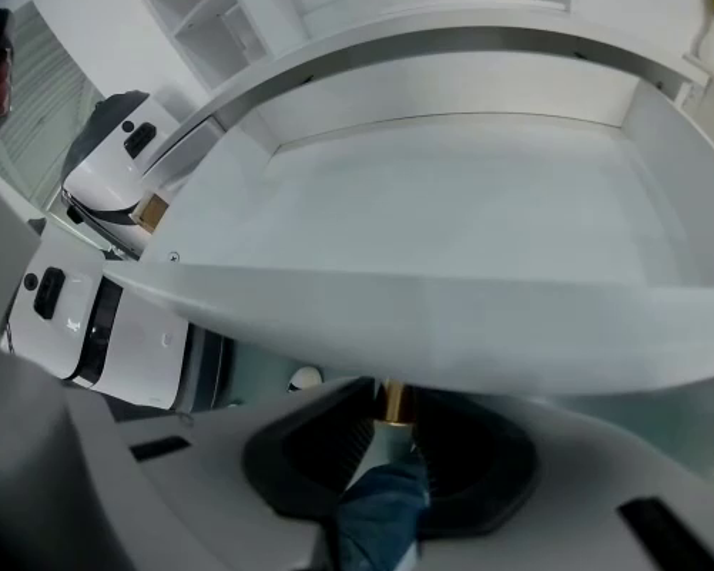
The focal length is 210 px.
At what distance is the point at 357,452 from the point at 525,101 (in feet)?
1.140

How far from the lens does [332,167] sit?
0.238m

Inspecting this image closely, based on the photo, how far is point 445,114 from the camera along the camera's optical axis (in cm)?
20.3

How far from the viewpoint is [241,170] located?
0.920ft

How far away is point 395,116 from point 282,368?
2.969ft

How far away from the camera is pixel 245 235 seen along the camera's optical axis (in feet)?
0.822

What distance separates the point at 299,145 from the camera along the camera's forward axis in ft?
0.963

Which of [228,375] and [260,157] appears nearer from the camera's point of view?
[260,157]

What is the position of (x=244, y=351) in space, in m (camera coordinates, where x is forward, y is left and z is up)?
(0.983, 0.543, -0.313)

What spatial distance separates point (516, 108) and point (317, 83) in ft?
0.792

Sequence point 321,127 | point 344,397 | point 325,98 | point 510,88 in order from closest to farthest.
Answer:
point 344,397 < point 510,88 < point 325,98 < point 321,127

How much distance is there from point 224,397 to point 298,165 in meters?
1.163

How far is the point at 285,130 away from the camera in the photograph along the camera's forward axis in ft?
0.915

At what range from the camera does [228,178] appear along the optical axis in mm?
265

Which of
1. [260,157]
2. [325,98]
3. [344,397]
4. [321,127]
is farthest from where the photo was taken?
[260,157]

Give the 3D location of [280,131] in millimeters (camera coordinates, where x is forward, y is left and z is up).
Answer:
(283, 125, 232)

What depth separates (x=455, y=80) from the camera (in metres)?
0.161

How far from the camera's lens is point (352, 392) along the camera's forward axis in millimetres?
88

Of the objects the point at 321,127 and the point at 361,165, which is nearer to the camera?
the point at 361,165

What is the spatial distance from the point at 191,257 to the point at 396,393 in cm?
27.8

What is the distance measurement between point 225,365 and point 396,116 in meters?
1.237

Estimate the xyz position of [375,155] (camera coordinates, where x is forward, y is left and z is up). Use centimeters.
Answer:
(21.7, -1.7, 14.6)

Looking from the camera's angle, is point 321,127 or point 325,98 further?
point 321,127
